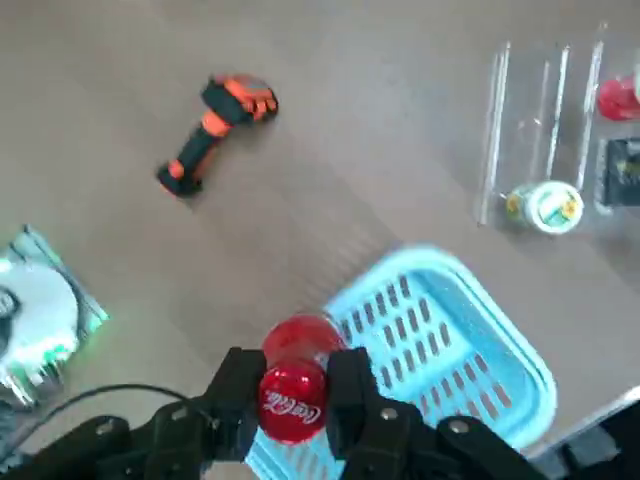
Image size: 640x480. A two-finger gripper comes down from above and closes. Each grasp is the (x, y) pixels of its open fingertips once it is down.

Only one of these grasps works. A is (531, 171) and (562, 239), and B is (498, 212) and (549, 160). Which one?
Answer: A

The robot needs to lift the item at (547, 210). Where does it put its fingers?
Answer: [[539, 240], [549, 173]]

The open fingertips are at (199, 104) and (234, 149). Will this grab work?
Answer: Yes

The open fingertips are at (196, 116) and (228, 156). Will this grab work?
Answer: Yes

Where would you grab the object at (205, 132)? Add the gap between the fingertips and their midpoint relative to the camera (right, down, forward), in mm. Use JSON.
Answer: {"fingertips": [[199, 118], [226, 146]], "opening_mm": 53, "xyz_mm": [-149, -150, 521]}

